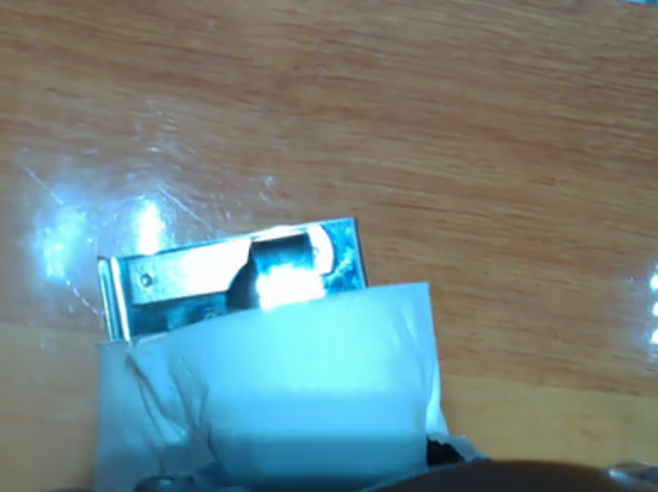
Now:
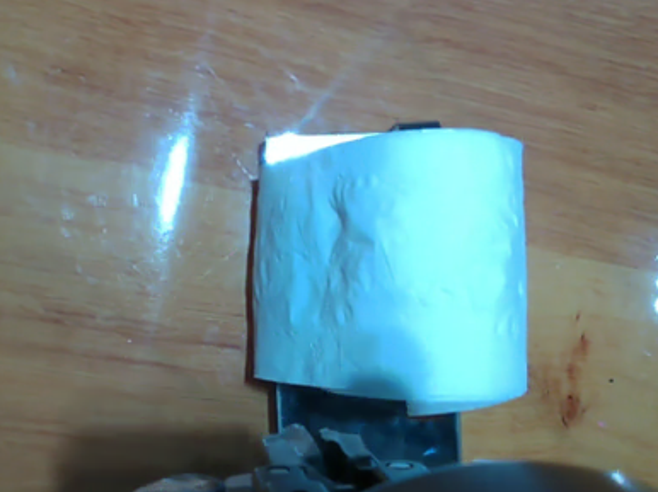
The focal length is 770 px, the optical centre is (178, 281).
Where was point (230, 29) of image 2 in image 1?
[52, 115]
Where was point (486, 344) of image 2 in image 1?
out of view
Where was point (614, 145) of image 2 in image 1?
[584, 229]
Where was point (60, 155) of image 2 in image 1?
out of view
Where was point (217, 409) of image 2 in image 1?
out of view
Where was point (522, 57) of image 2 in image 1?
[448, 122]
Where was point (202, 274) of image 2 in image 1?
[33, 454]
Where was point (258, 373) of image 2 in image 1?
out of view
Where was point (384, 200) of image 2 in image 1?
[235, 370]
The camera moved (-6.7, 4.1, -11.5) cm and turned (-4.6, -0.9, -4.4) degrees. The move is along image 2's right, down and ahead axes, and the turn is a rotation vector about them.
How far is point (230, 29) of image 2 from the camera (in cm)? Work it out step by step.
Match in image 1: (52, 115)
Lens distortion: small
Without the rotation = (52, 115) rotated by (4.6, 0.9, 4.4) degrees = (78, 41)
Shift in x = 78 − 230 = -152 px
Pixels from centre = 78 − 178 = -100 px
Depth = (focal length × move right − pixels from centre × move ahead) ÷ shift = (770 × (-6.7) − (-100) × (-11.5)) ÷ (-152) = (-5159 − 1150) ÷ (-152) = -6309 ÷ (-152) = 41.5 cm
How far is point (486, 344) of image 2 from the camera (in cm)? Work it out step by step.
Match in image 1: out of view, so can't triangulate
Depth ≈ 30.6 cm
